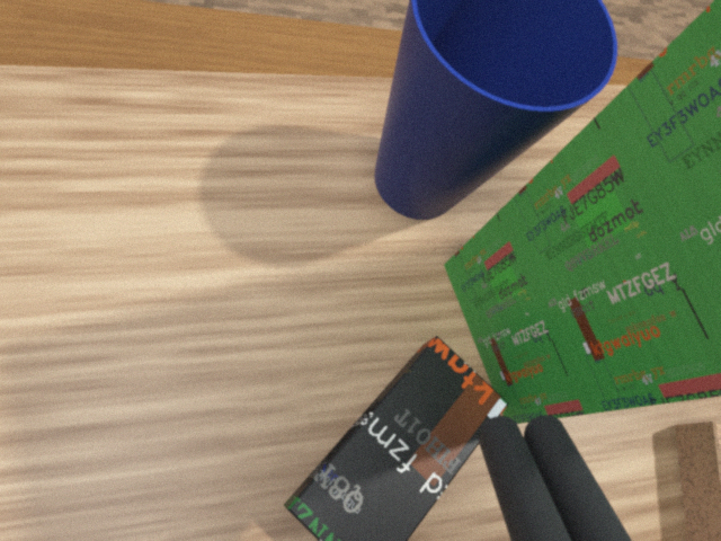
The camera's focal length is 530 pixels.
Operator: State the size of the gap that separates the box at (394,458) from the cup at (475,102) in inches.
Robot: 2.1 inches
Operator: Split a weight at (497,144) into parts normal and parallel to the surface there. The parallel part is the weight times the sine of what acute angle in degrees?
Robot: 83°
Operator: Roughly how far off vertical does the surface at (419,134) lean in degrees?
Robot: 7°
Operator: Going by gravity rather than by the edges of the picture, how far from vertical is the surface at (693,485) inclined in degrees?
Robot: 0°
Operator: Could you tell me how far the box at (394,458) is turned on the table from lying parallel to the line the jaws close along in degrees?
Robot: 47°
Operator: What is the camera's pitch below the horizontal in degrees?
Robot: 67°
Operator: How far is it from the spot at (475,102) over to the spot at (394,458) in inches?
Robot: 4.6 inches
